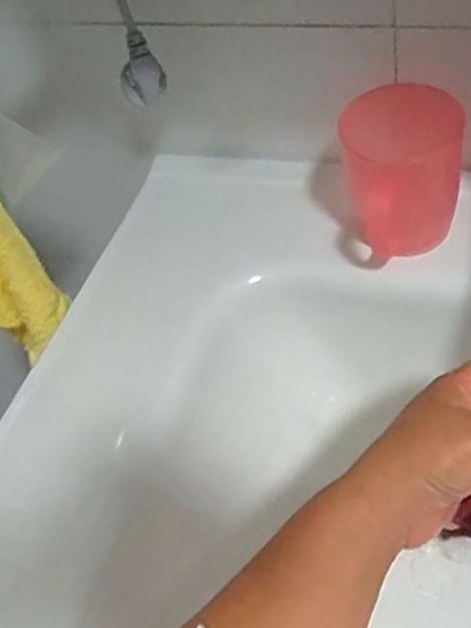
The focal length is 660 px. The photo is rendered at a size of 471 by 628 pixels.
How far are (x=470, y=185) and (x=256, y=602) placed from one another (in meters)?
0.359

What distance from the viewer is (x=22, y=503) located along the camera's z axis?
428 millimetres

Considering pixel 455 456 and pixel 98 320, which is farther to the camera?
pixel 98 320

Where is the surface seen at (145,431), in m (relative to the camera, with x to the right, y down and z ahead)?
(-0.059, 0.079, 0.461)

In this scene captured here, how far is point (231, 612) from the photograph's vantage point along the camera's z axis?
0.303 metres

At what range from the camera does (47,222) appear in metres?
0.728

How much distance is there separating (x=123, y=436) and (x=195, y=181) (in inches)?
9.62

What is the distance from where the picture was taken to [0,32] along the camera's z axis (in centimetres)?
57.5

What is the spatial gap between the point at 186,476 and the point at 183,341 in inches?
3.80

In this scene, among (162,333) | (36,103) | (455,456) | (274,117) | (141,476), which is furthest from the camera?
(36,103)

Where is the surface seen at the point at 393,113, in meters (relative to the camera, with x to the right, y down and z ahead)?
(0.112, -0.143, 0.451)

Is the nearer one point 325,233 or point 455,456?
point 455,456

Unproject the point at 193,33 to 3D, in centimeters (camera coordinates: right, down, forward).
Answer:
(-3.2, -22.2, 51.7)

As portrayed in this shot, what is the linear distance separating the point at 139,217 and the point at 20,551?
0.279m

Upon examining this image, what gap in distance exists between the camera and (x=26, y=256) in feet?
1.659

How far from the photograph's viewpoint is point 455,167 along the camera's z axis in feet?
1.485

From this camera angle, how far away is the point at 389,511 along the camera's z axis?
1.045 ft

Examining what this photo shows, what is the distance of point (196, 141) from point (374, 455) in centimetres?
37.1

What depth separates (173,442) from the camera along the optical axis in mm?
458

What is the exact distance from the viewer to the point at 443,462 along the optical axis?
31.9 cm

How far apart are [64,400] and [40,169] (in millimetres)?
173

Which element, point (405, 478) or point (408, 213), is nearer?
point (405, 478)

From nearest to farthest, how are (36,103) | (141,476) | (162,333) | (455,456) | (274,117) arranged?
(455,456), (141,476), (162,333), (274,117), (36,103)
